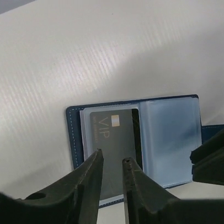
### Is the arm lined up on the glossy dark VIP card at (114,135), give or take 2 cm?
No.

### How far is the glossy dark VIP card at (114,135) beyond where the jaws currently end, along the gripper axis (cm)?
About 5.5 cm along the axis.

